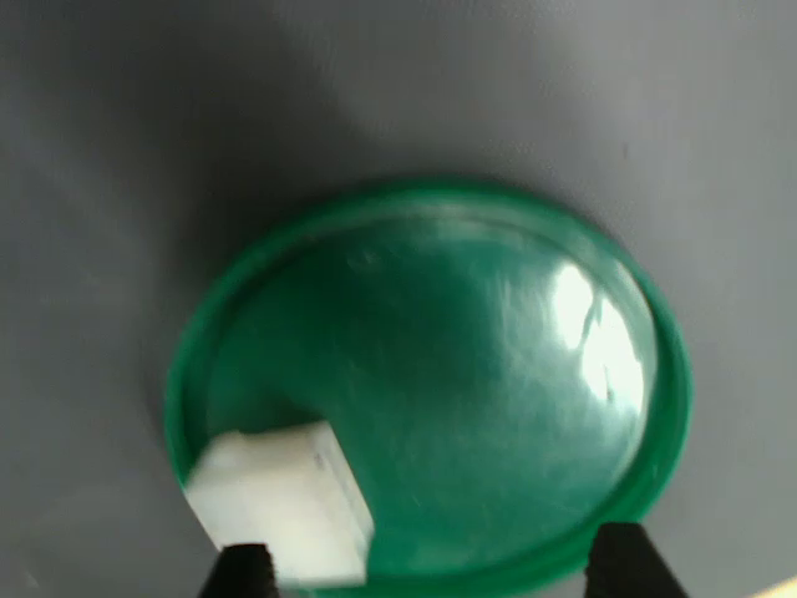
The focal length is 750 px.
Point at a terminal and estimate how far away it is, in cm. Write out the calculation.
Position in the image: (283, 501)
Opposite edges: (199, 520), (363, 500)
Apparent size = sqrt((363 - 199)**2 + (520 - 500)**2) = 165 px
True size ~ 2.9 cm
Distance = focal length * true size / apparent size = 750 * 2.9 / 165 = 13.2 cm
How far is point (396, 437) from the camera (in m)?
0.14
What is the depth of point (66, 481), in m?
0.14
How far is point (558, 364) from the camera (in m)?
0.13
